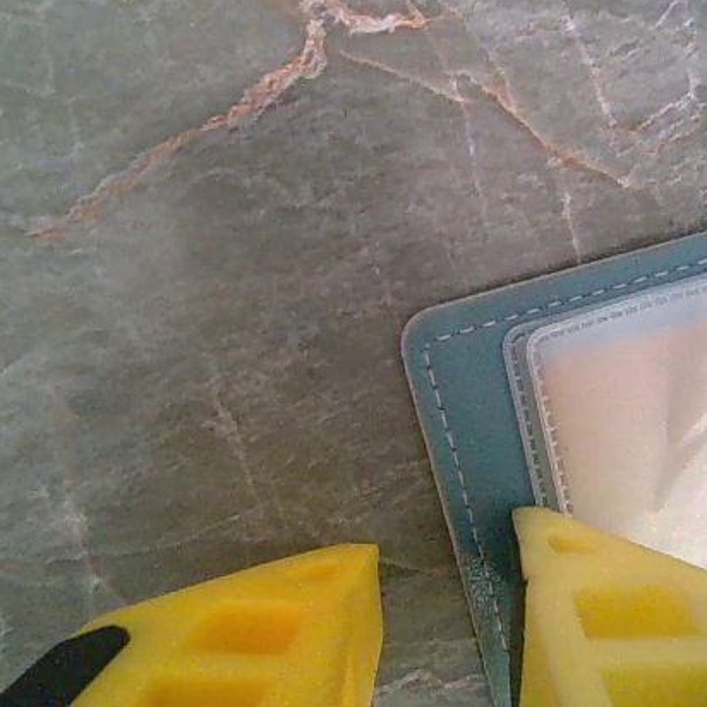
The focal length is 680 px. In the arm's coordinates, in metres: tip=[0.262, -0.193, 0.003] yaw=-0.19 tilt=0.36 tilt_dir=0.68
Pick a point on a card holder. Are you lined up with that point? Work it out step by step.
Card holder: pixel (467, 347)
Where the gripper would land: (434, 543)
Error right in the picture ≈ 0.005 m
Error up in the picture ≈ 0.027 m
Picture right, in the arm's axes = (cos(yaw), sin(yaw)) = (cos(-0.19), sin(-0.19)) = (0.982, -0.189)
Picture up, in the arm's axes = (-sin(yaw), cos(yaw)) = (0.189, 0.982)
Move = error right * picture right + error up * picture up = 0.005 * (0.982, -0.189) + 0.027 * (0.189, 0.982) = (0.010, 0.026) m
New position = tip + move = (0.262, -0.193) + (0.010, 0.026) = (0.272, -0.167) m
Distance to move = sqrt(0.010^2 + 0.026^2) = 0.028 m
Lined up (within 0.02 m)? 0.028 >= 0.02, so no
